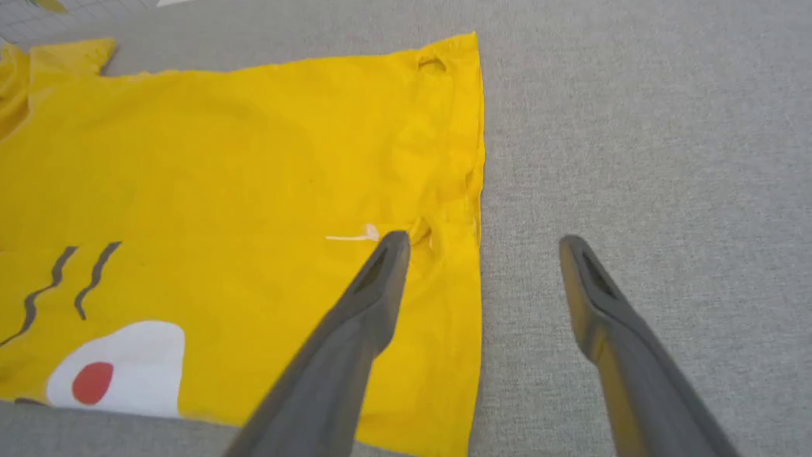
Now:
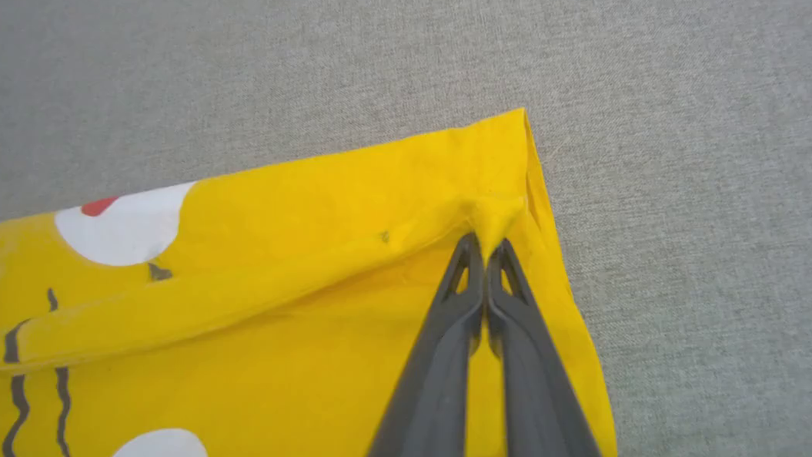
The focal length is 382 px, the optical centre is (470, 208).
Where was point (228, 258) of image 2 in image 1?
[234, 337]
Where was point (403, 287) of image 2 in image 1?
[375, 381]
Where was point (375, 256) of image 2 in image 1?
hidden
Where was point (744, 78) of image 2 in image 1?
[659, 238]
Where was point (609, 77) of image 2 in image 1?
[556, 224]
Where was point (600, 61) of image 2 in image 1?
[551, 210]
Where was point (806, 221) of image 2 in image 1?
[694, 362]
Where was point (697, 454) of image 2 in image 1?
out of view
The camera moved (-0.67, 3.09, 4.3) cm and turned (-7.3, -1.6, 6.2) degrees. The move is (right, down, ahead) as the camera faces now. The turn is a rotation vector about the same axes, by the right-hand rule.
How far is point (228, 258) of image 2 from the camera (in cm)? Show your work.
Match in image 1: (234, 337)
Lens distortion: small
With the camera's turn undone = (234, 337) rotated by (7.3, 1.6, -6.2) degrees = (269, 306)
Parallax in y = 306 - 258 = 48 px
Pixels from centre = 306 - 208 = 98 px
Depth = (focal length * move down - pixels from centre * move ahead) / parallax = (382 * 3.09 - 98 * 4.3) / 48 = (1180.38 - 421.4) / 48 = 758.98 / 48 = 15.8 cm
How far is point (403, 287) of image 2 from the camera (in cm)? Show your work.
Match in image 1: (375, 381)
Lens distortion: small
With the camera's turn undone = (375, 381) rotated by (7.3, 1.6, -6.2) degrees = (406, 333)
Parallax in y = 333 - 287 = 46 px
Pixels from centre = 333 - 208 = 125 px
Depth = (focal length * move down - pixels from centre * move ahead) / parallax = (382 * 3.09 - 125 * 4.3) / 46 = (1180.38 - 537.5) / 46 = 642.88 / 46 = 14.0 cm
